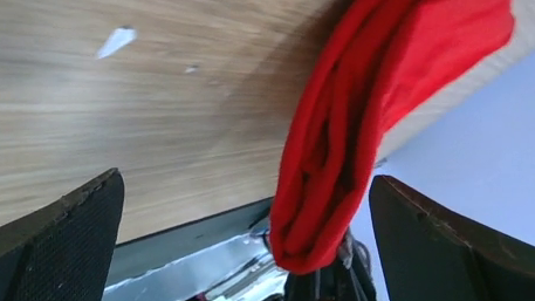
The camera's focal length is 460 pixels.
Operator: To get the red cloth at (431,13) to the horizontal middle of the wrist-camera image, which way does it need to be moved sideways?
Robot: left
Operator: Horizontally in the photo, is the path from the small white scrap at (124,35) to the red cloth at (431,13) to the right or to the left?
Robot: right
